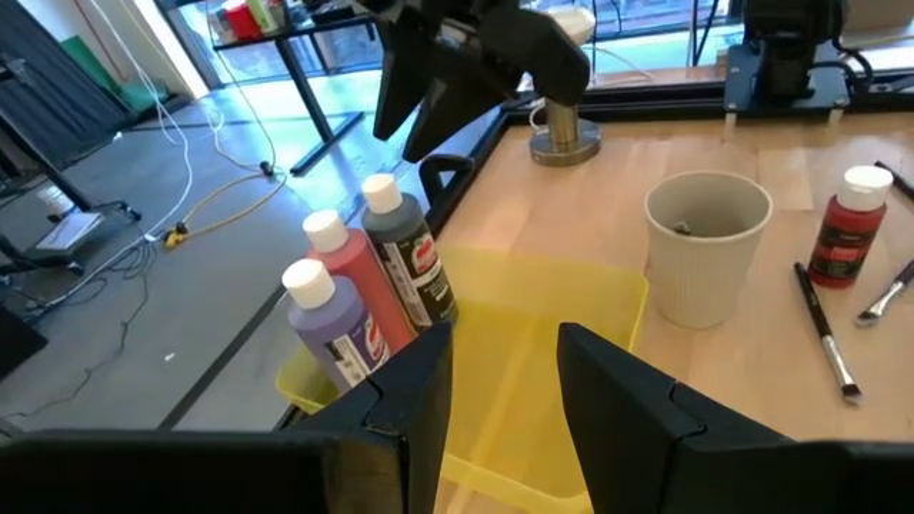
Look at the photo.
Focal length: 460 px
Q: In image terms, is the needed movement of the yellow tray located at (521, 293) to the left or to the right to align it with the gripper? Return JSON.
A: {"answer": "left"}
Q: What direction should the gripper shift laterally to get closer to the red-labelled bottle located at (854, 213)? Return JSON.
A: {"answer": "right"}
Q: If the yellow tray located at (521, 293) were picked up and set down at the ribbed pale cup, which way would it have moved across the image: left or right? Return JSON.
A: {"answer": "right"}
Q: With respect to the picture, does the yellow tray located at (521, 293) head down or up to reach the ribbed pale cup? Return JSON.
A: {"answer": "up"}
